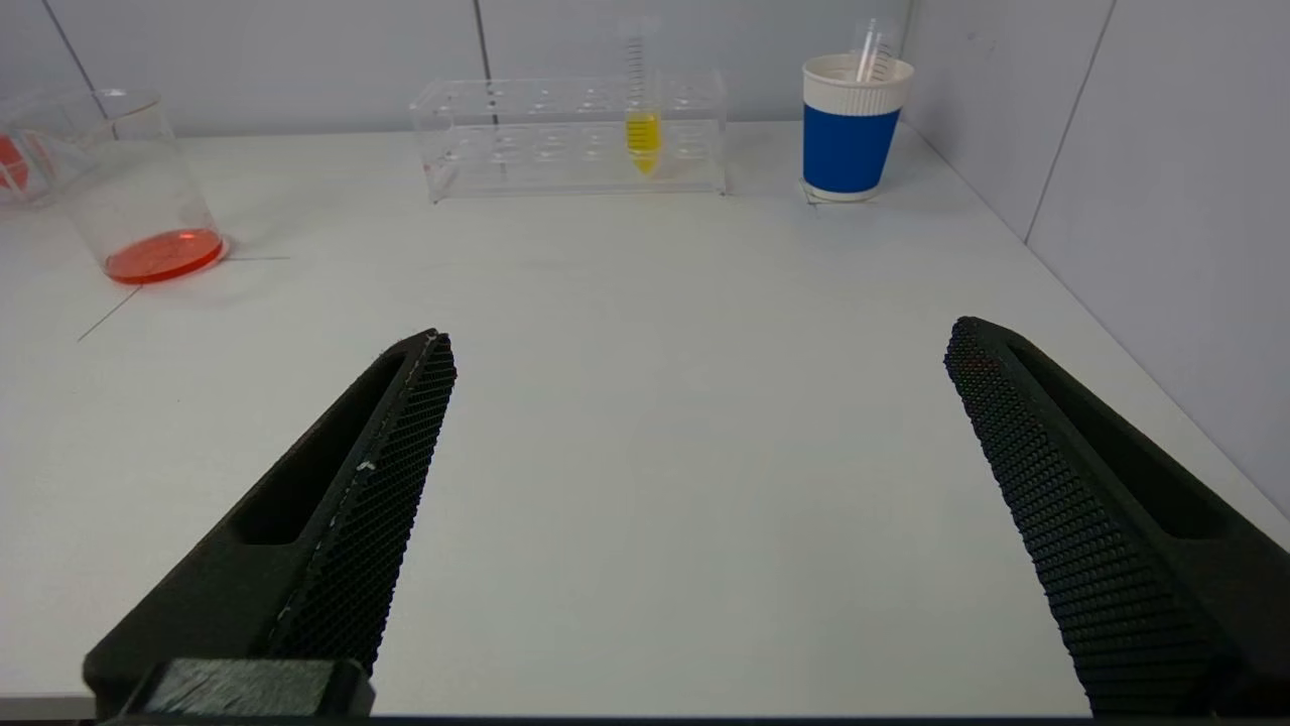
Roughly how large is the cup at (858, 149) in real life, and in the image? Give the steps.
Actual size ≈ 8.6 cm
Edges: (858, 82), (858, 200)
Size in the image = 200 - 82 = 118 px
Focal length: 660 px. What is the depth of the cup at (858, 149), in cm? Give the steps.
Depth = focal length * actual size / size in the image = 660 * 8.6 / 118 = 48.1 cm
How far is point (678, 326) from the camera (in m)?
0.37
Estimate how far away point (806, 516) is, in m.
0.26
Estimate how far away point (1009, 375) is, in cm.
10.1
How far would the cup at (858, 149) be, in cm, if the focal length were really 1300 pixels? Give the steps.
Depth = focal length * actual size / size in the image = 1300 * 8.6 / 118 = 94.7 cm
